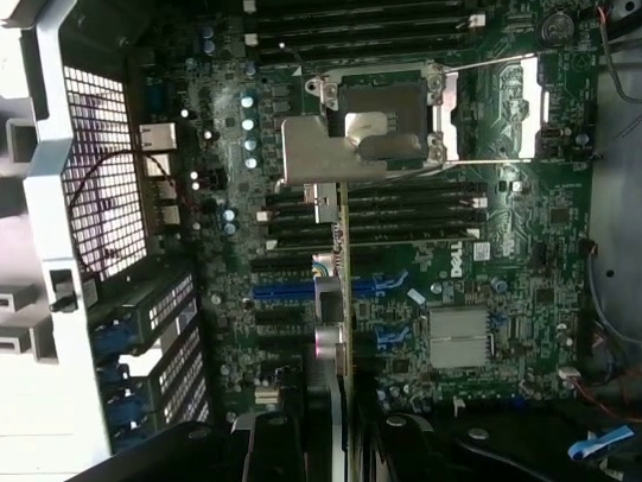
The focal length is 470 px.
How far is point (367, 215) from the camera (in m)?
0.334
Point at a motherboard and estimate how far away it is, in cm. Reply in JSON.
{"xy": [456, 80], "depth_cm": 30.1}
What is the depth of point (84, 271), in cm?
20.8
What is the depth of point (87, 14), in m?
0.205
